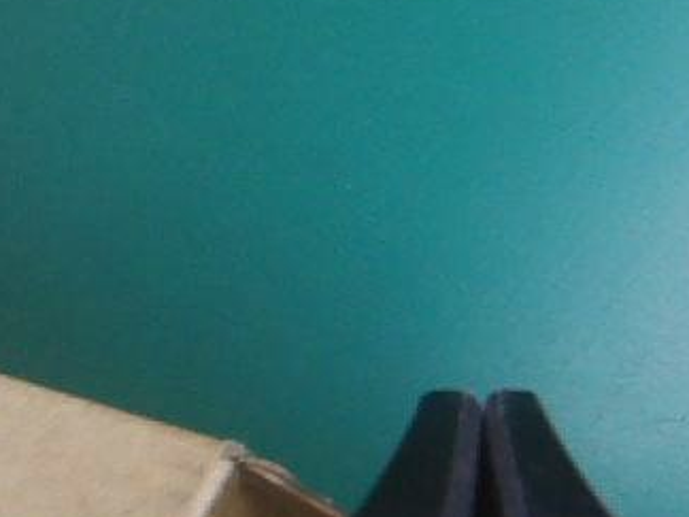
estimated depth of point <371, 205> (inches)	14.5
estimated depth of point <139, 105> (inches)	16.0
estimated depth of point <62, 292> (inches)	15.7
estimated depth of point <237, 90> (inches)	15.5
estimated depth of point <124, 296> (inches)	15.4
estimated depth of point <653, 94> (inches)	13.5
